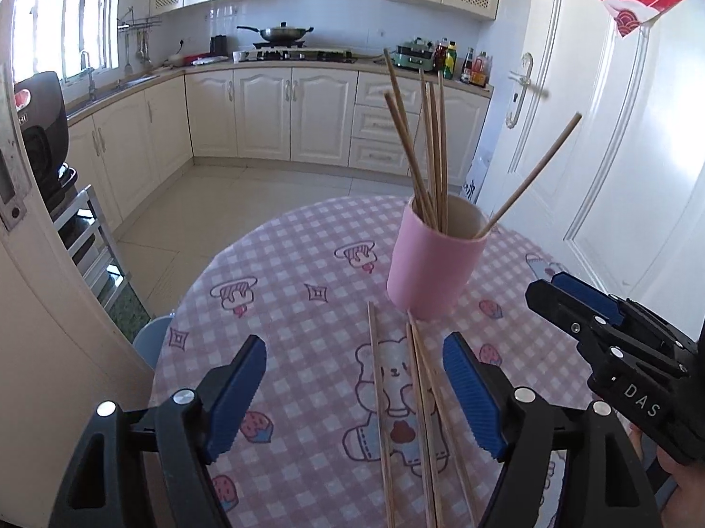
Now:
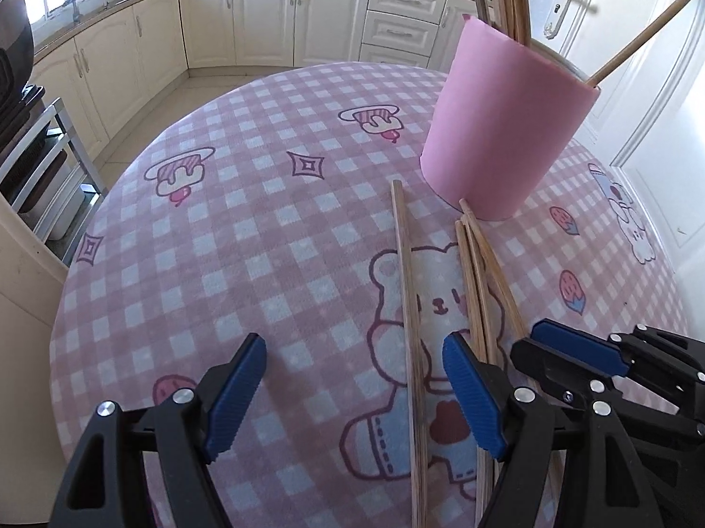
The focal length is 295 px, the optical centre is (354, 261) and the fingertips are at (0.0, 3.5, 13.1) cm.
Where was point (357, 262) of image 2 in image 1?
[348, 351]
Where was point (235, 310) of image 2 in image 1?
[284, 377]
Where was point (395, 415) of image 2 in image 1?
[370, 427]
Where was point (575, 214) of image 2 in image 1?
[501, 302]
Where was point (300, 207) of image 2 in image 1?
[315, 321]
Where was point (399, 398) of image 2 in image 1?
[373, 419]
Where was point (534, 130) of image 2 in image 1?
[444, 272]
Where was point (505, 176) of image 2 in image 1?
[433, 296]
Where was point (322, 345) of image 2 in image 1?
[331, 393]
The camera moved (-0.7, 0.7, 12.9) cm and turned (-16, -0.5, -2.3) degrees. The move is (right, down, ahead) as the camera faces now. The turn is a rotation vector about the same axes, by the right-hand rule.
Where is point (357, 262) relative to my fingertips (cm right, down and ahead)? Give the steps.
Same point in image 1: (348, 351)
Lens distortion: small
Corrected for the turn = (348, 351) rotated by (16, 0.5, 2.3) degrees = (349, 266)
Shift in x = 349 − 357 = -8 px, too small to triangulate
Depth by eye ≈ 14.8 cm
Right of the camera = (x − centre x) × depth ÷ focal length = (357 − 354) × 14.8 ÷ 295 = 0.2 cm
Down from the camera = (y − centre y) × depth ÷ focal length = (262 − 261) × 14.8 ÷ 295 = 0.1 cm
Offset = (right, down, depth) − fingertips = (0.2, 0.1, 14.8) − (0.0, 3.5, 13.1) = (0.2, -3.4, 1.7) cm
Between the fingers? no
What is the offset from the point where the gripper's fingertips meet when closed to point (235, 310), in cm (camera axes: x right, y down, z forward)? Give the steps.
Same point in image 1: (284, 377)
Lens distortion: small
Corrected for the turn = (284, 377) rotated by (16, 0.5, 2.3) degrees = (288, 287)
Shift in x = 288 − 235 = 53 px
Pixels from centre = 288 − 354 = -66 px
Depth = (focal length × move right − pixels from centre × move ahead) ÷ shift = (295 × (-0.7) − (-66) × 12.9) ÷ 53 = (-206.5 − (-851.4)) ÷ 53 = 644.9 ÷ 53 = 12.2 cm
Right of the camera ≈ -5.3 cm
Down from the camera ≈ 2.2 cm
Offset = (right, down, depth) − fingertips = (-5.3, 2.2, 12.2) − (0.0, 3.5, 13.1) = (-5.3, -1.3, -0.9) cm
Between the fingers? no
